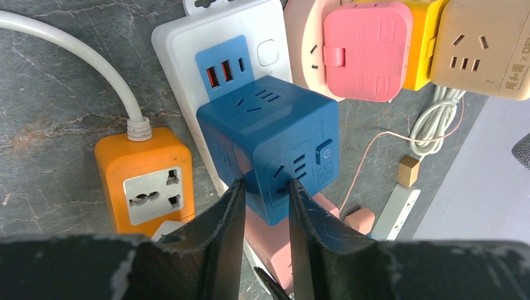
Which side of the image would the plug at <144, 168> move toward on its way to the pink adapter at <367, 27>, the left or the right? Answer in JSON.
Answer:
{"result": "right"}
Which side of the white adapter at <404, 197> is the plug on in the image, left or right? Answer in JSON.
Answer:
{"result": "left"}
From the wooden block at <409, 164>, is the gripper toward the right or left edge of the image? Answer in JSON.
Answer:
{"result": "left"}
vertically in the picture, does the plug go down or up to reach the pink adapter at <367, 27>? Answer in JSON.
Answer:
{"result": "up"}
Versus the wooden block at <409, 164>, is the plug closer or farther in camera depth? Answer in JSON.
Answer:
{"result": "closer"}
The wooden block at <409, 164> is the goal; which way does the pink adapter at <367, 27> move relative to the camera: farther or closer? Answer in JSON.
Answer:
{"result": "farther"}
